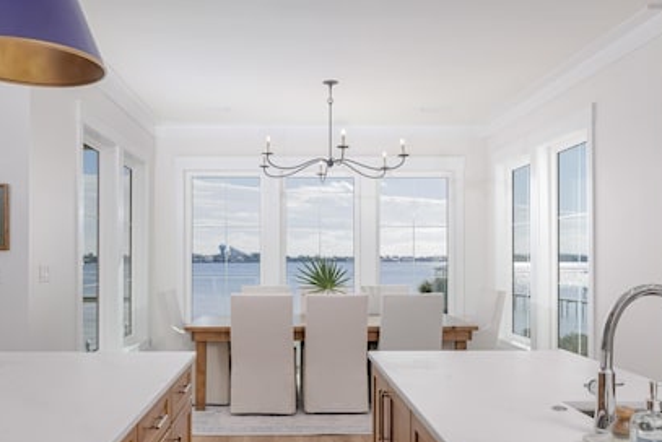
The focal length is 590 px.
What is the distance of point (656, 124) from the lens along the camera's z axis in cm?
382

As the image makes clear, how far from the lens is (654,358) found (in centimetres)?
375

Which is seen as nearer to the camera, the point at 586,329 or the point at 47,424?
the point at 47,424

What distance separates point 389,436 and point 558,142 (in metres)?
3.74

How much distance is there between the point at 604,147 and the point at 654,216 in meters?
0.79

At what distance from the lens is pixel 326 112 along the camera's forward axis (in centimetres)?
596

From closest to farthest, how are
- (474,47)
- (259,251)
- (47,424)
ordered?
(47,424) → (474,47) → (259,251)

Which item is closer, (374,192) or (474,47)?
(474,47)

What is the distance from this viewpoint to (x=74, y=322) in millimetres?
3951

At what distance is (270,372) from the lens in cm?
446

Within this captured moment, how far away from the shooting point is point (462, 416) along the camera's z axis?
1490mm

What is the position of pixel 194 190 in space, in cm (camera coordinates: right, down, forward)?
(-154, -33, 656)

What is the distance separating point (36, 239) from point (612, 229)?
3.82 metres

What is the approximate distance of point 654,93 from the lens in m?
3.84

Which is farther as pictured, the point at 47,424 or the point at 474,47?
the point at 474,47

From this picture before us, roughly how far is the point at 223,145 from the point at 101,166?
1700 mm

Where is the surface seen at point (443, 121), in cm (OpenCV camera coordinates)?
(118, -105, 651)

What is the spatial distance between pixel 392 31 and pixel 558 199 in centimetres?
226

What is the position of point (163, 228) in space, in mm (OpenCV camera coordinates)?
(-1854, 83, 6398)

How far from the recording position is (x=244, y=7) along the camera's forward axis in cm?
347

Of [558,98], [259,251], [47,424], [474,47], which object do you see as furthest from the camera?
[259,251]

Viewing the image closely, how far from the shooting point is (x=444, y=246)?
22.5ft

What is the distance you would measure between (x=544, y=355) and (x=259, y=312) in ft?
7.87
